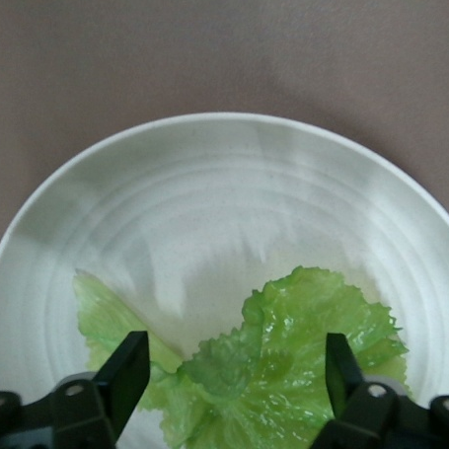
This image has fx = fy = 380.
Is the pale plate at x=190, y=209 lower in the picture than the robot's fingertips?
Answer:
No.
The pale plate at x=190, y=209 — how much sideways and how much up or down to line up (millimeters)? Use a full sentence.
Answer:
Aligning the claw with the pale plate at x=190, y=209 in the gripper frame takes 21 mm to the left and 64 mm up.
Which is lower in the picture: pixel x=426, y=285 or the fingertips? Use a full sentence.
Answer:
The fingertips are lower in the picture.
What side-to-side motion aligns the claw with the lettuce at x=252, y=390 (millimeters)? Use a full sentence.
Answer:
For the fingers to line up with the lettuce at x=252, y=390, the hand should shift 7 mm to the right.
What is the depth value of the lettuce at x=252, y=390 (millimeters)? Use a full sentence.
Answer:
The lettuce at x=252, y=390 lies at roughly 168 mm from the camera.
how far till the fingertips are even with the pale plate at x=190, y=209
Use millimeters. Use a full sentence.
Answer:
To be level with the pale plate at x=190, y=209, the gripper must still advance 12 mm.
